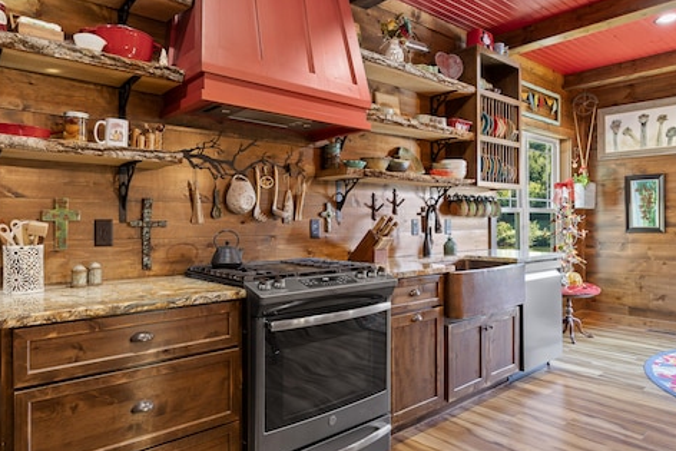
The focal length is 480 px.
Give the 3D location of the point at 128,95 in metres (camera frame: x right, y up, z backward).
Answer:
(-0.96, 0.60, -2.23)

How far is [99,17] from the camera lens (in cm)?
218

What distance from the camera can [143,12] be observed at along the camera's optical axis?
2.24 m

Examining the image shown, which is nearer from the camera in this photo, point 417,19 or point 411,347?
point 411,347

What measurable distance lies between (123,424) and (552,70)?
5.36 metres

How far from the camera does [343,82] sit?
101 inches

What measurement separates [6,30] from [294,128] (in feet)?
4.53

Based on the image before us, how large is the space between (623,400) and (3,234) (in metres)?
3.56

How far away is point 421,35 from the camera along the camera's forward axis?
375cm

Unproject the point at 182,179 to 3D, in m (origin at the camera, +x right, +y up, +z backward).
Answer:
(-0.78, 0.23, -2.44)

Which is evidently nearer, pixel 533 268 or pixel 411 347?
pixel 411 347

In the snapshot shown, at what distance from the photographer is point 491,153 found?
3978 mm

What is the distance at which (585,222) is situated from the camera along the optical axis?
18.8 feet

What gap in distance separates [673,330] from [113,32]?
18.5 feet

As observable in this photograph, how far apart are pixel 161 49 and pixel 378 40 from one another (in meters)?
1.74

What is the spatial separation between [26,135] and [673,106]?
577cm

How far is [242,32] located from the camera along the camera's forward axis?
2.20m

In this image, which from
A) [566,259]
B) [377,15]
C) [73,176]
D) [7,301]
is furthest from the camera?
[566,259]

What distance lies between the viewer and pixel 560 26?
382 cm

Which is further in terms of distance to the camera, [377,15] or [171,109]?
[377,15]

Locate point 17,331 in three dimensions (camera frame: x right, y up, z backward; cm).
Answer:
(-96, -32, -147)

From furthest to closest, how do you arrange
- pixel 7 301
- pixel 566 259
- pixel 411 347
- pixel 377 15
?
pixel 566 259, pixel 377 15, pixel 411 347, pixel 7 301

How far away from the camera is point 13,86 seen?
1.98 metres
